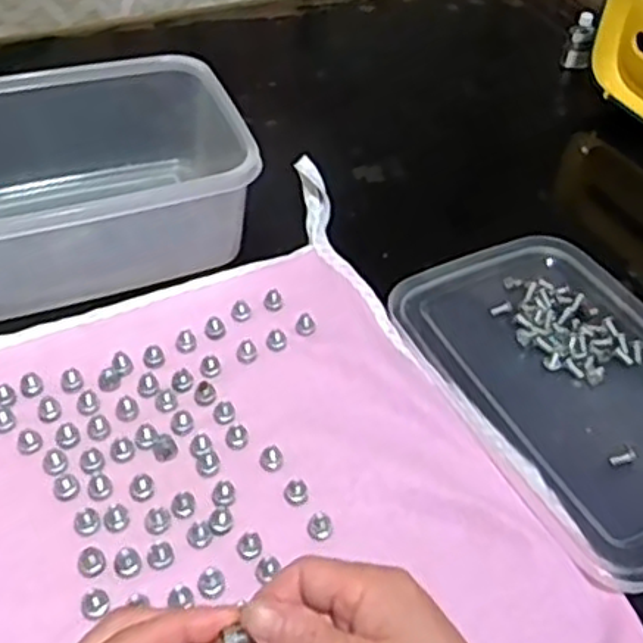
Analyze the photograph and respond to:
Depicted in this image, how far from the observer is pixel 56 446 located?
1.554 feet

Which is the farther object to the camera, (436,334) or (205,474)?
(436,334)

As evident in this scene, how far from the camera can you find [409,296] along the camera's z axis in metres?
0.557

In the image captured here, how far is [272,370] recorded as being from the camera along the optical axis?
20.27 inches

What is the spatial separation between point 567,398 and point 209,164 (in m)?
0.325

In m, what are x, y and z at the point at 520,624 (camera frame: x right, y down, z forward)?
(0.099, 0.148, 0.423)

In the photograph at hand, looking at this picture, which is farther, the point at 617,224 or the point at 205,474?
the point at 617,224

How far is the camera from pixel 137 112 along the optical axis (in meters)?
0.616

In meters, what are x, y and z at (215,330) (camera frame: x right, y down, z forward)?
(-0.066, 0.004, 0.532)

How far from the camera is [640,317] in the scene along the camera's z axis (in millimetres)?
557

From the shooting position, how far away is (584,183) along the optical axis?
798 mm

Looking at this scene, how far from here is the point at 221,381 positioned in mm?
504

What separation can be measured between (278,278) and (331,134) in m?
0.209

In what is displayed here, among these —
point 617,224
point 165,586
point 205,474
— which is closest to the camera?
point 165,586

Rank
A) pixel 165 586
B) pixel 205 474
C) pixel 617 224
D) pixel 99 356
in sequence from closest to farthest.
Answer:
pixel 165 586, pixel 205 474, pixel 99 356, pixel 617 224

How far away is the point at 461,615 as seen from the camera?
428 mm

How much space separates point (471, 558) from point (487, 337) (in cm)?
15.1

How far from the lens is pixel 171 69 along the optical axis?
1.951 feet

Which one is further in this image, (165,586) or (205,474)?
(205,474)

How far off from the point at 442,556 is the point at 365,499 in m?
0.050

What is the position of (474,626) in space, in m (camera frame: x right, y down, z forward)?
(0.077, 0.149, 0.426)

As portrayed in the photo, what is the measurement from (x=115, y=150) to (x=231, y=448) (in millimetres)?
284

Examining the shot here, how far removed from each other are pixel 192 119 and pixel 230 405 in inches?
9.66
